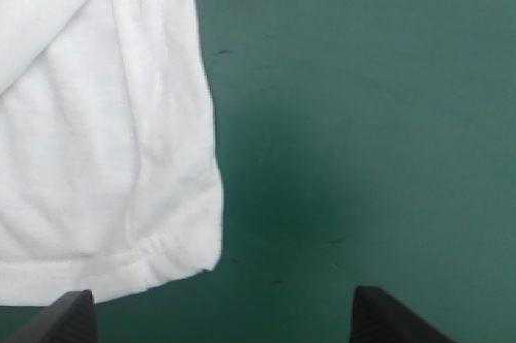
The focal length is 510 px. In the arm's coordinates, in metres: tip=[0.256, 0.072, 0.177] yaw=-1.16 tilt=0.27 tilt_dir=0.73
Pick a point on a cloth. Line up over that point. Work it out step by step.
Cloth: pixel (51, 168)
Where the gripper would land: (235, 242)
Offset right in the image ≈ -0.081 m
Offset up in the image ≈ 0.030 m
Image right, in the arm's axes = (cos(yaw), sin(yaw)) = (cos(-1.16), sin(-1.16)) = (0.399, -0.917)
Image up, in the arm's axes = (-sin(yaw), cos(yaw)) = (0.917, 0.399)
Move = offset right · image right + offset up · image up = -0.081 · (0.399, -0.917) + 0.030 · (0.917, 0.399) = (-0.005, 0.086) m
New position = tip + move = (0.256, 0.072) + (-0.005, 0.086) = (0.251, 0.158) m
Distance to move = √((-0.005)² + 0.086²) = 0.086 m
Lined up before the move (within 0.02 m)? 0.086 ≥ 0.02, so no
